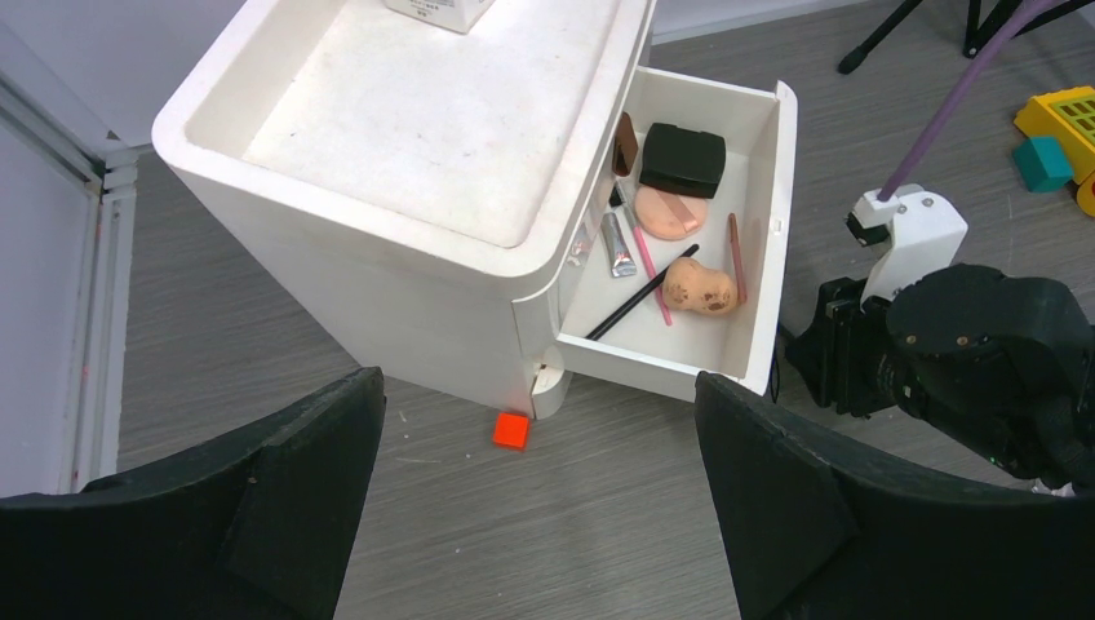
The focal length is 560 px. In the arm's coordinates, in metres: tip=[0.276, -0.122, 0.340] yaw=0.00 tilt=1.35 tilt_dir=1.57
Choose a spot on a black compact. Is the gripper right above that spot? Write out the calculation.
Black compact: at (682, 154)
Where the gripper would land: (552, 527)
Gap right in the image ≈ 0.108 m
Gap up in the image ≈ 0.268 m
Image right, in the arm's axes = (cos(yaw), sin(yaw)) = (cos(0.00), sin(0.00)) = (1.000, 0.000)
Image up, in the arm's axes = (-sin(yaw), cos(yaw)) = (0.000, 1.000)
Move = gap right * image right + gap up * image up = 0.108 * (1.000, 0.000) + 0.268 * (0.000, 1.000) = (0.108, 0.268) m
Goal = tip + move = (0.276, -0.122) + (0.108, 0.268) = (0.384, 0.146) m
Length of the move = sqrt(0.108^2 + 0.268^2) = 0.289 m
Lined up (within 0.02 m)? 0.289 >= 0.02, so no
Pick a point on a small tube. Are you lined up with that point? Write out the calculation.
Small tube: at (621, 264)
Where the gripper would land: (552, 527)
Gap right in the image ≈ 0.056 m
Gap up in the image ≈ 0.180 m
Image right, in the arm's axes = (cos(yaw), sin(yaw)) = (cos(0.00), sin(0.00)) = (1.000, 0.000)
Image up, in the arm's axes = (-sin(yaw), cos(yaw)) = (0.000, 1.000)
Move = gap right * image right + gap up * image up = 0.056 * (1.000, 0.000) + 0.180 * (0.000, 1.000) = (0.056, 0.180) m
Goal = tip + move = (0.276, -0.122) + (0.056, 0.180) = (0.332, 0.058) m
Length of the move = sqrt(0.056^2 + 0.180^2) = 0.189 m
Lined up (within 0.02 m)? 0.189 >= 0.02, so no
